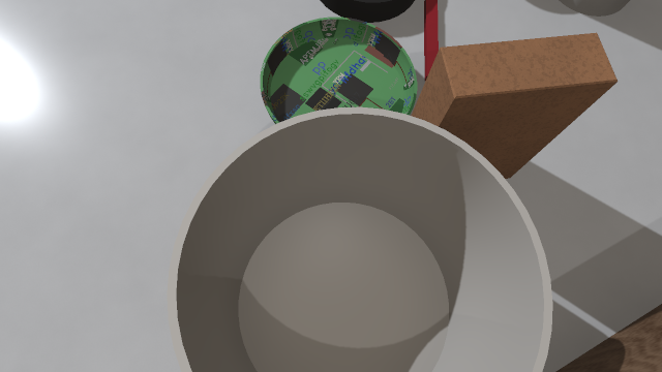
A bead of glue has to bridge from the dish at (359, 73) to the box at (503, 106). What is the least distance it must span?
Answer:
0.8 cm
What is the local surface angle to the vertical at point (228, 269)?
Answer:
9 deg
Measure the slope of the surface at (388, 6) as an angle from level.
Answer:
89 deg
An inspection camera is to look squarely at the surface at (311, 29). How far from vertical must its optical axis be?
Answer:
78 deg
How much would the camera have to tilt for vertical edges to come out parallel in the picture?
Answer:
69 deg
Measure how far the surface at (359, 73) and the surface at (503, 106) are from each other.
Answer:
16.1 cm
